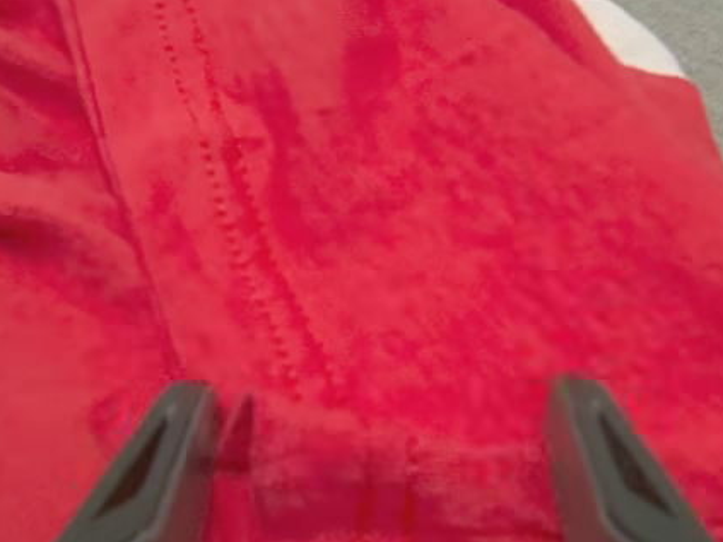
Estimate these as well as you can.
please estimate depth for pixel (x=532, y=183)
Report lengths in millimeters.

roughly 121 mm

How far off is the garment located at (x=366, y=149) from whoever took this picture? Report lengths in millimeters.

roughly 126 mm

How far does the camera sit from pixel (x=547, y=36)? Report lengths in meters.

roughly 0.134 m

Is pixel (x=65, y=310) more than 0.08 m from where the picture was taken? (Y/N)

Y

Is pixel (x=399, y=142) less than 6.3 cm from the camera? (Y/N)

N

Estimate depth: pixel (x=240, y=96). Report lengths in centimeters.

roughly 13.0 cm

